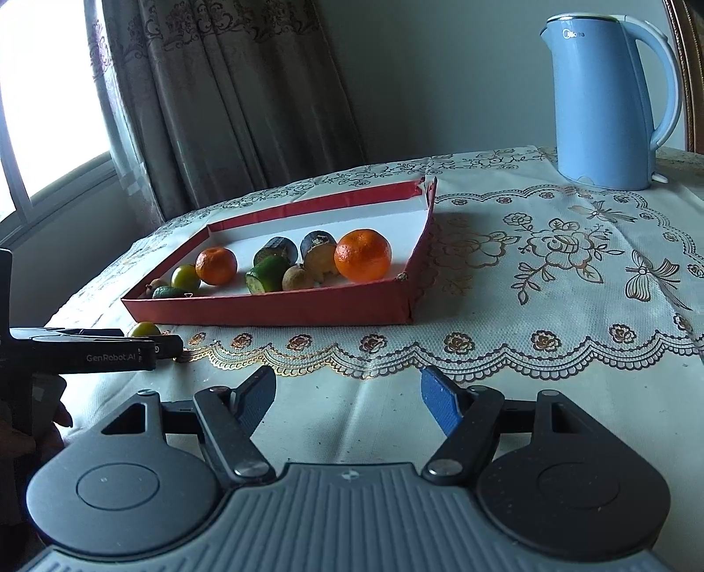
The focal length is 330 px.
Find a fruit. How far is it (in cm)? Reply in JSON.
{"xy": [363, 253], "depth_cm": 23.9}
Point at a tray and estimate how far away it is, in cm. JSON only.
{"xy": [399, 209], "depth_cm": 35.1}
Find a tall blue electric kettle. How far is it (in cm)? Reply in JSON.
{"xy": [610, 140], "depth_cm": 27.1}
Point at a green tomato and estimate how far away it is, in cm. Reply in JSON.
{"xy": [184, 279], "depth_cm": 31.7}
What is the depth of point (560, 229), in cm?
25.2
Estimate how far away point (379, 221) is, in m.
0.351
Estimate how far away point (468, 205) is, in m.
0.345
